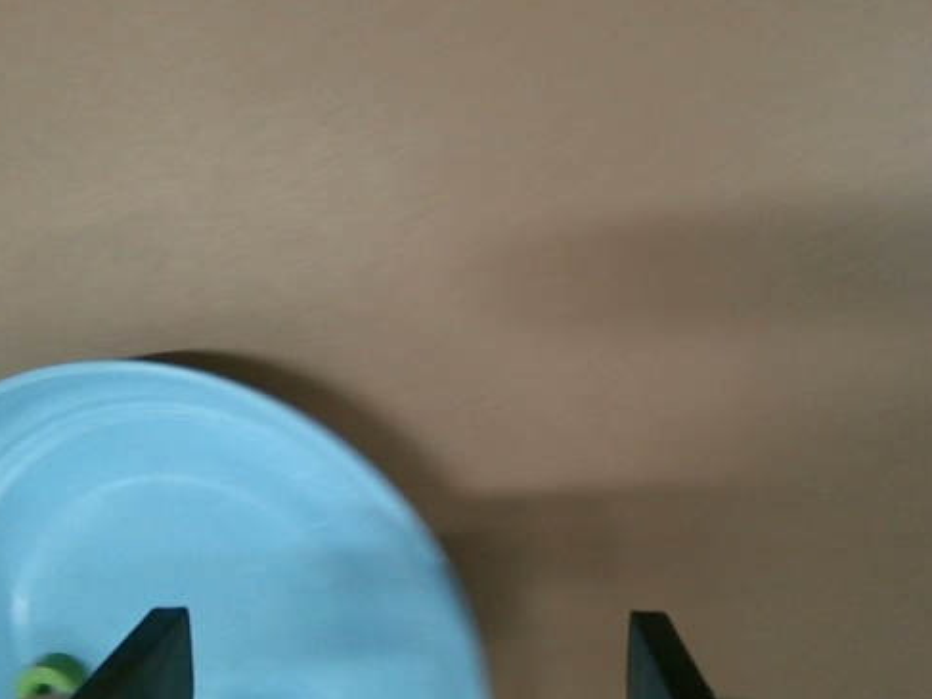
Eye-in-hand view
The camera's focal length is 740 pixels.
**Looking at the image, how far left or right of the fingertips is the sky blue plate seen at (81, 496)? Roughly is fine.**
Left 0.11 metres.

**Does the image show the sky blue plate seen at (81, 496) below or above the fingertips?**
Above.

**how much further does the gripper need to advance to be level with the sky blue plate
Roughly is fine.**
0.07 metres.

